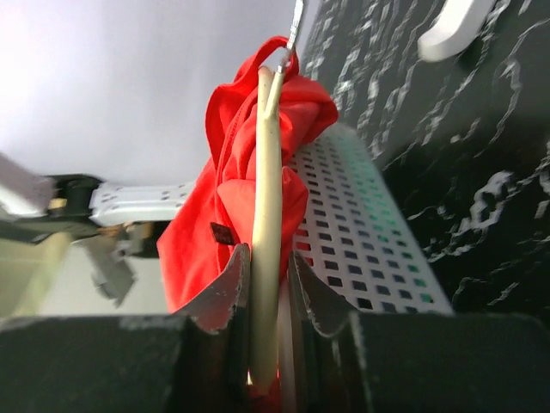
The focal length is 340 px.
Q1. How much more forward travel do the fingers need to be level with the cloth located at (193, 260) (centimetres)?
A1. 6.5 cm

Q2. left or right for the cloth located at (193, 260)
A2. left

